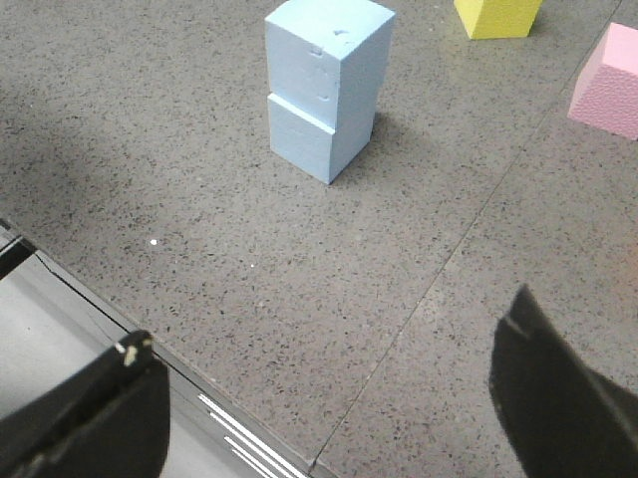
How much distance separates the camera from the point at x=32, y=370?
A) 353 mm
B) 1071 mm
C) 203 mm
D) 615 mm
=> B)
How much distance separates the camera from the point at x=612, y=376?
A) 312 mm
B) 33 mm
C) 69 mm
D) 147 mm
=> A)
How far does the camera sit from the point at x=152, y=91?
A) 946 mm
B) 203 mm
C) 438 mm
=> C)
